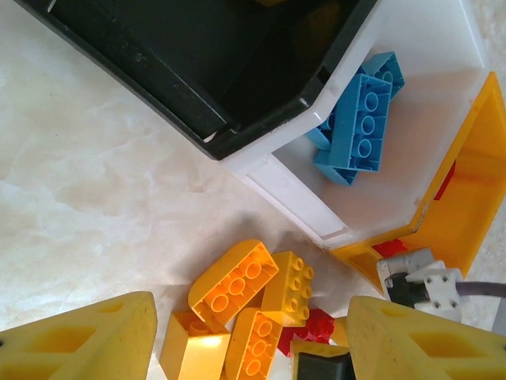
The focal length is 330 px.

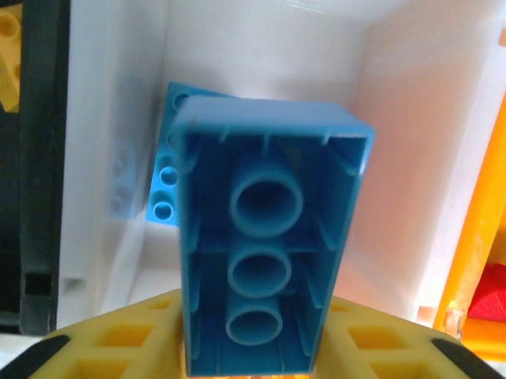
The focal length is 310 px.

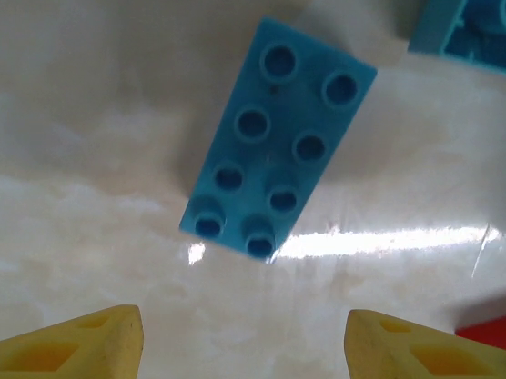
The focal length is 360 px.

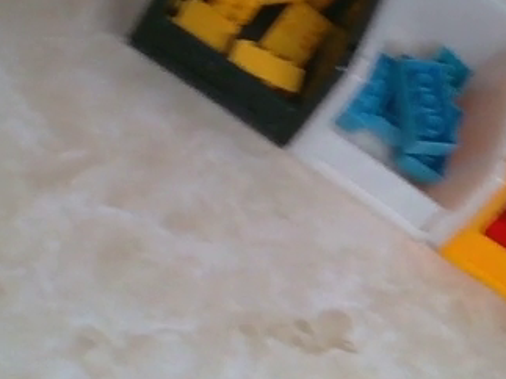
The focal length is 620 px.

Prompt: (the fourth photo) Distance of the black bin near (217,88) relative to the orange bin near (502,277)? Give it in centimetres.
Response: 22.7

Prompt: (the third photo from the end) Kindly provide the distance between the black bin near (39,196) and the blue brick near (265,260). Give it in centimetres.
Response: 6.2

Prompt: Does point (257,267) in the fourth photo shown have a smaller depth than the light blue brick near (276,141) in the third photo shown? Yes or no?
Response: No

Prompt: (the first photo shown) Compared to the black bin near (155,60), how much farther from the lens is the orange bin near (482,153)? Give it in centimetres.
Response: 16.9

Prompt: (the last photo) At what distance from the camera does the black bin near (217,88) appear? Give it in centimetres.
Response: 37.7

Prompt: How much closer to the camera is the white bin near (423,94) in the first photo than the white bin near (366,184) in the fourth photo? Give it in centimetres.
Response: 12.8

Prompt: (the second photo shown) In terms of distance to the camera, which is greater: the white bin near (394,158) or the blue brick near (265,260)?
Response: white bin

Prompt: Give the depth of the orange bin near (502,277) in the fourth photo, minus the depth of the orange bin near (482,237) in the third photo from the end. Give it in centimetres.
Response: 32.2

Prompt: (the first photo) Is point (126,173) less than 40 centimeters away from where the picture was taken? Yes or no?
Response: Yes

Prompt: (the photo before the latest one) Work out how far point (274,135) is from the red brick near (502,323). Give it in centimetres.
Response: 12.3

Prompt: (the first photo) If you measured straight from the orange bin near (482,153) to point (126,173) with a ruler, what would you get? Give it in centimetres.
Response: 32.4

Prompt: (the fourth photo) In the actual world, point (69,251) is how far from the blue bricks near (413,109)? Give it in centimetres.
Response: 24.2

